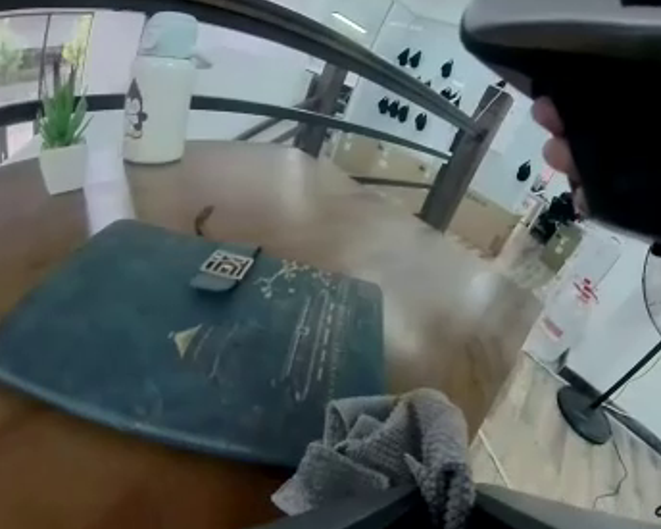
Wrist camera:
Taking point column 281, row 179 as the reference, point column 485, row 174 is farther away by 9.1ft.
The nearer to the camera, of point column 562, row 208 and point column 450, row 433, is point column 450, row 433.
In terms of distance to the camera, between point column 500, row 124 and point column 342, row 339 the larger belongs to point column 500, row 124.
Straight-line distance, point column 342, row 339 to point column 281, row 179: 1.1ft.
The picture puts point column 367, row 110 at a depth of 13.5ft.
